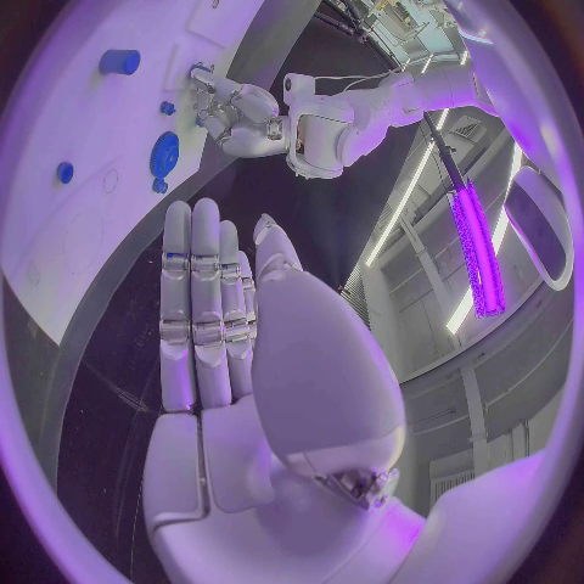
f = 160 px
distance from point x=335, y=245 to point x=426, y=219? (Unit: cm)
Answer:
251 cm
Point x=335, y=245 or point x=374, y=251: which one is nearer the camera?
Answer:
Point x=335, y=245
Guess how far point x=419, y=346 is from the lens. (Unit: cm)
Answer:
199 cm
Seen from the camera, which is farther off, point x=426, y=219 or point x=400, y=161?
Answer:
Point x=426, y=219
